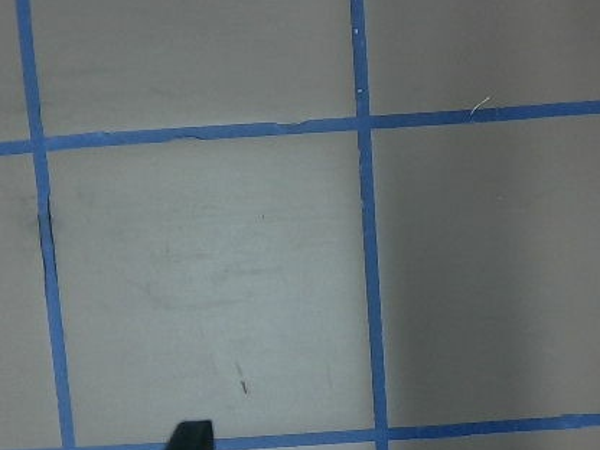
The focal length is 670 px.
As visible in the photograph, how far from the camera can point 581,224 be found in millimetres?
484

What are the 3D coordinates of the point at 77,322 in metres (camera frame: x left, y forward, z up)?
(0.168, 0.530, -0.073)

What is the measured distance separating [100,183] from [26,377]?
0.528 feet

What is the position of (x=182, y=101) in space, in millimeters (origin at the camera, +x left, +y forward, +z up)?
(86, 499, 91)

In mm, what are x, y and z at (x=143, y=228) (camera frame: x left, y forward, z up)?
(117, 515, -2)

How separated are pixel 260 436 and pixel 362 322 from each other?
0.393 ft

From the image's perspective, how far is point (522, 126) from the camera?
1.570ft

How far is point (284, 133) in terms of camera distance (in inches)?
19.52

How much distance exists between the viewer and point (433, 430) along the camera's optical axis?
0.52 meters

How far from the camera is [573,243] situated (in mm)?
487

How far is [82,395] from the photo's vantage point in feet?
1.76

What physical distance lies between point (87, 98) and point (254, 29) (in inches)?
5.27

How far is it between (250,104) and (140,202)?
0.11 metres

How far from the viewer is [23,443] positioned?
547mm

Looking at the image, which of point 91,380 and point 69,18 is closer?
point 69,18

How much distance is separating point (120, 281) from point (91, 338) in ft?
0.16

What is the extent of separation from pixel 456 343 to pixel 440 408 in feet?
0.17

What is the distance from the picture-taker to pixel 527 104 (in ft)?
1.56

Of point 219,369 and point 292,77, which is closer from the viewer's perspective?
point 292,77

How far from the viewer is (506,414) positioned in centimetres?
50.9
